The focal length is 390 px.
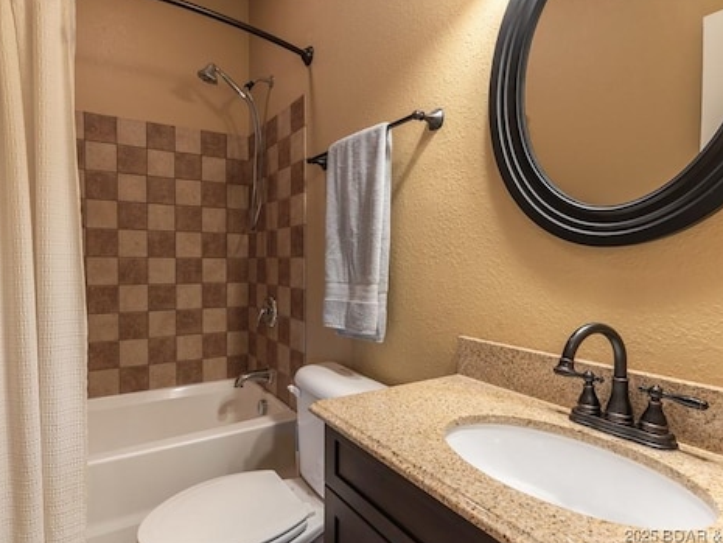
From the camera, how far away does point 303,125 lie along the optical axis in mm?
1696

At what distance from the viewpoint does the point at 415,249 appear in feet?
3.84

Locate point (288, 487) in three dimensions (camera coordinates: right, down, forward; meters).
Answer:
(-0.24, 0.70, 1.23)

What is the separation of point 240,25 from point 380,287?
130cm

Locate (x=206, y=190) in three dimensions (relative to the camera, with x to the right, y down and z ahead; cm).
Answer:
(-87, -45, 205)

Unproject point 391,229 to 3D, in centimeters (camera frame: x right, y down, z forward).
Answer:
(8, -13, 124)

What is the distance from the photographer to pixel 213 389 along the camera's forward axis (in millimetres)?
2020

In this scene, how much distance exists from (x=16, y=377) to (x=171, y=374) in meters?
1.18

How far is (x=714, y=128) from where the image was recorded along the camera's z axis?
68 cm

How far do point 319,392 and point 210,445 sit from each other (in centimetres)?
57

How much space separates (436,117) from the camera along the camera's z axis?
3.59 ft

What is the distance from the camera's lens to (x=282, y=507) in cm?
110

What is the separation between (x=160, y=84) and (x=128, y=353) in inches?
55.7

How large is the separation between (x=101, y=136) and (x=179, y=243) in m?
0.64

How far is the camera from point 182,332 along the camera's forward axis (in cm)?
199

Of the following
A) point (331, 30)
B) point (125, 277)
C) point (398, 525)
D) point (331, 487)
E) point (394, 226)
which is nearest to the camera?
point (398, 525)

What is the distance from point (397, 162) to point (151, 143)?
4.60ft

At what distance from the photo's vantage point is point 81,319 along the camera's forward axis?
3.03 feet

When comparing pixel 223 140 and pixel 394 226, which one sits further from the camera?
pixel 223 140

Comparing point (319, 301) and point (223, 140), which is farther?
point (223, 140)

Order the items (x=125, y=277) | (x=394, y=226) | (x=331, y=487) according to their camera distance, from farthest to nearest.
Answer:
(x=125, y=277), (x=394, y=226), (x=331, y=487)

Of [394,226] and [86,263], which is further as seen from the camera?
[86,263]

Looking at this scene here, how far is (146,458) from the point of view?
129 centimetres
